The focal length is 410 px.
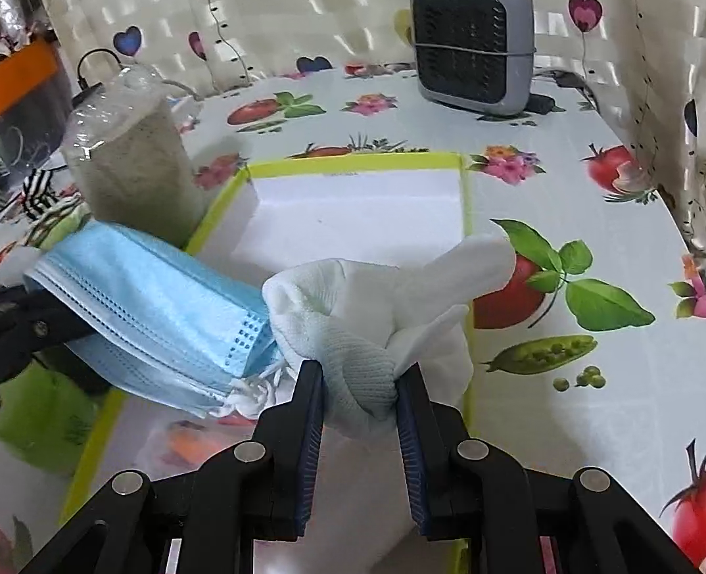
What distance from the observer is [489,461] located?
0.236ft

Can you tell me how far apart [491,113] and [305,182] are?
0.636ft

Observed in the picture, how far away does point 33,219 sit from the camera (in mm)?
316

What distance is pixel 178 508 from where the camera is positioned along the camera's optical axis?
2.56 inches

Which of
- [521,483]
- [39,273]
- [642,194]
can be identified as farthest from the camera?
[642,194]

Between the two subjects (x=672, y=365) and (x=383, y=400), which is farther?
(x=672, y=365)

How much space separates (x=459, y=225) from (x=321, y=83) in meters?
0.326

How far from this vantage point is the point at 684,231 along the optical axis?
15.27 inches

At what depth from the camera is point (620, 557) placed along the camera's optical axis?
0.044 metres

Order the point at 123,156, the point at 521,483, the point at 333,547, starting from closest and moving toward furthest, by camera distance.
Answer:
1. the point at 521,483
2. the point at 333,547
3. the point at 123,156

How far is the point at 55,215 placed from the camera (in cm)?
30.4

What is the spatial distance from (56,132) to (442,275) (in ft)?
2.589

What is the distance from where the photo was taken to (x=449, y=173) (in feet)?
0.789

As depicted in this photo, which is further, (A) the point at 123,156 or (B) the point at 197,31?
(B) the point at 197,31

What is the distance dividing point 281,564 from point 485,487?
0.365 ft

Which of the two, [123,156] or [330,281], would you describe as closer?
[330,281]

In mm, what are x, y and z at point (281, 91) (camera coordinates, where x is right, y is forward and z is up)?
(-91, 460, 244)

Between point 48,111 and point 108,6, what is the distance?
264 millimetres

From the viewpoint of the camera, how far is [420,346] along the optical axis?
11.6 cm

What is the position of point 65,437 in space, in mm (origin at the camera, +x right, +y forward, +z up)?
(-142, 152, -76)

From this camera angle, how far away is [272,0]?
39.9cm

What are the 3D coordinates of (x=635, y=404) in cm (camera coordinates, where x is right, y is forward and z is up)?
(12.7, 14.4, -5.4)

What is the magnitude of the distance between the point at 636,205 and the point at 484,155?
125 mm
